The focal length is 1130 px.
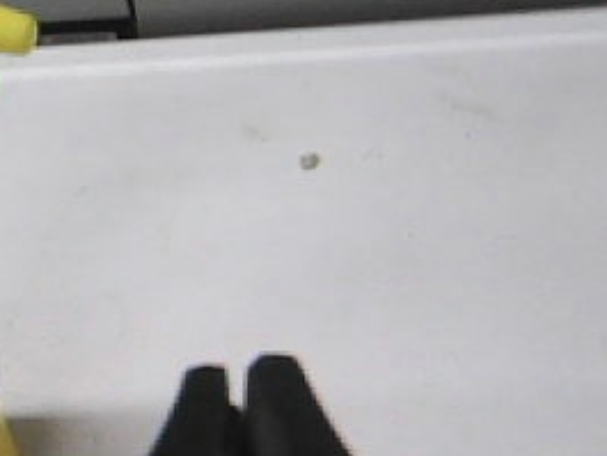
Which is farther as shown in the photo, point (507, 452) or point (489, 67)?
point (489, 67)

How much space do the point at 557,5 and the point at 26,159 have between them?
26.2 centimetres

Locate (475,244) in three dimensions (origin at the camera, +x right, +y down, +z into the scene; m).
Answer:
(0.067, 0.006, 0.450)

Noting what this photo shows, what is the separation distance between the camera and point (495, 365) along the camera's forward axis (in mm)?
413

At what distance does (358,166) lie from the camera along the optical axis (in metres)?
0.480

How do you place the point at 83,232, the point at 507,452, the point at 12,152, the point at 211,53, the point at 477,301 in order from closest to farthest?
the point at 507,452, the point at 477,301, the point at 83,232, the point at 12,152, the point at 211,53

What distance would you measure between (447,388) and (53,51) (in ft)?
0.851

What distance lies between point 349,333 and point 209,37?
0.185 meters

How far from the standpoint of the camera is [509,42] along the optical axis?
0.526 m

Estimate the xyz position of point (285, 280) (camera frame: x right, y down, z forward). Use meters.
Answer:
(-0.007, 0.020, 0.442)

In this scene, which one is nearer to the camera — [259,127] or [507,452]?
[507,452]

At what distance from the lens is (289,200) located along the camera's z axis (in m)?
0.470

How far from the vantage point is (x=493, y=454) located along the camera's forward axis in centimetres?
39.1

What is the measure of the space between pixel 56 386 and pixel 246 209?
0.352 ft

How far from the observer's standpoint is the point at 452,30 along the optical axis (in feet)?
1.749

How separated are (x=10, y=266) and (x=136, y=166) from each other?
0.234ft

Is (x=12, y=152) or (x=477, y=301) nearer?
(x=477, y=301)

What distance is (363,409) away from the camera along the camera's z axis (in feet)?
1.325

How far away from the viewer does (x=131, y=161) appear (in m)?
0.489

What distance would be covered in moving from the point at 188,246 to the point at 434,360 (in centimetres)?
10.9

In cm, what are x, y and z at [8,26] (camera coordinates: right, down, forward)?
(-5.7, -3.9, 21.3)

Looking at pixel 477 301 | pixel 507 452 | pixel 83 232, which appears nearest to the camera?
pixel 507 452

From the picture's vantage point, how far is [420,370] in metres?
0.413
